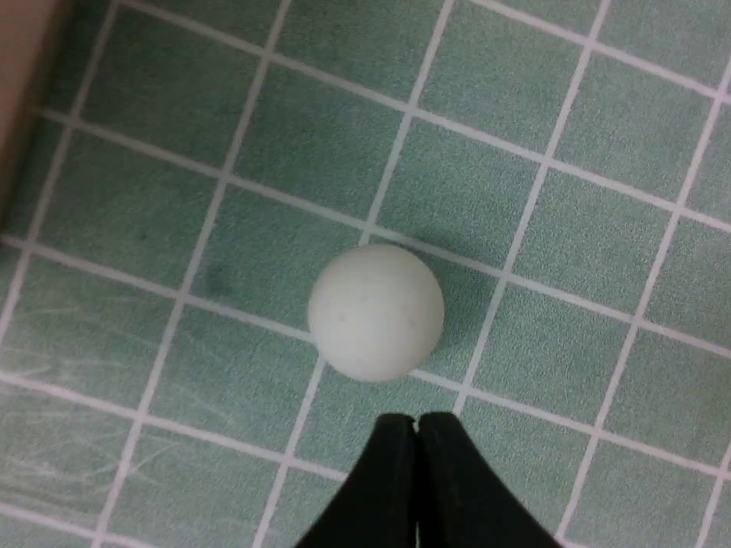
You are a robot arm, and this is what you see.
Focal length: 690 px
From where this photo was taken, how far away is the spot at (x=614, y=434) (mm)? about 242 mm
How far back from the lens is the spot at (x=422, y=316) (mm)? about 201 mm
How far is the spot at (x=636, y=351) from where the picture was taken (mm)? about 242 mm
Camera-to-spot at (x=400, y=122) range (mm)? about 236 mm
